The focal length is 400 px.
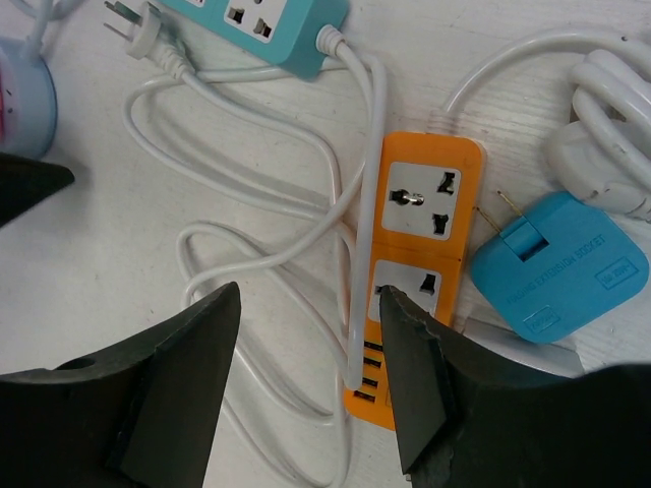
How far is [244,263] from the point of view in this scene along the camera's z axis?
10.08 inches

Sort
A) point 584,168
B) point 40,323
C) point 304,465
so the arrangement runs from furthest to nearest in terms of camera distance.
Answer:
point 40,323
point 304,465
point 584,168

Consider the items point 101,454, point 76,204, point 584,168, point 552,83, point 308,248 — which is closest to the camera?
point 101,454

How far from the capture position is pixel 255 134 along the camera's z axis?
10.08 inches

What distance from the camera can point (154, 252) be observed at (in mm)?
312

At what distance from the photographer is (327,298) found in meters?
0.26

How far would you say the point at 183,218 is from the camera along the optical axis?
294mm

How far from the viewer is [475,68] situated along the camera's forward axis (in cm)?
19.3

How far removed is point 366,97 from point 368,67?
0.02 meters

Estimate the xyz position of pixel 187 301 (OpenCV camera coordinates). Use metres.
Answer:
(-0.095, 0.036, 0.274)

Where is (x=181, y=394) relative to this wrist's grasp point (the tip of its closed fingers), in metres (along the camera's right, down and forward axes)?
(-0.027, 0.017, -0.058)

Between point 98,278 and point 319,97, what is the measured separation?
25.3 cm

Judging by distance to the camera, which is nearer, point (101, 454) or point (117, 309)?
point (101, 454)

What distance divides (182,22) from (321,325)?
220 millimetres

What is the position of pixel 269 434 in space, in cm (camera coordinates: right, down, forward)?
(-4.2, 13.8, 29.6)

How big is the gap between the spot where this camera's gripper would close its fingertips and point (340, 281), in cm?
8.9

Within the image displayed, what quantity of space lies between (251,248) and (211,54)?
13.0 centimetres

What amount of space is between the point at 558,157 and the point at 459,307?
9.4 cm

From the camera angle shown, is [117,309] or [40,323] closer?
[117,309]

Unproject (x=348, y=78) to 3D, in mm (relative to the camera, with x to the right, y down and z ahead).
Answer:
(13, -97, 225)

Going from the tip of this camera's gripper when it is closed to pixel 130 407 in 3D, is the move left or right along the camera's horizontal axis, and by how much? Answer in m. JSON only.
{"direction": "left", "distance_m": 0.027}

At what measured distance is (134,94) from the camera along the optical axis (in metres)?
0.28

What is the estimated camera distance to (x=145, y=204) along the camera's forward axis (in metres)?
0.31

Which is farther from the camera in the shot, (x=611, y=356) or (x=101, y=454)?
(x=611, y=356)

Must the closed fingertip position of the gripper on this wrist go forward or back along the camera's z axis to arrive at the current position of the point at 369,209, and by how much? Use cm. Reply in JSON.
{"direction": "forward", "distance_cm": 3.5}

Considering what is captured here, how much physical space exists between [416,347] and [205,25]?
0.686ft

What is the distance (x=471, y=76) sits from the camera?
194mm
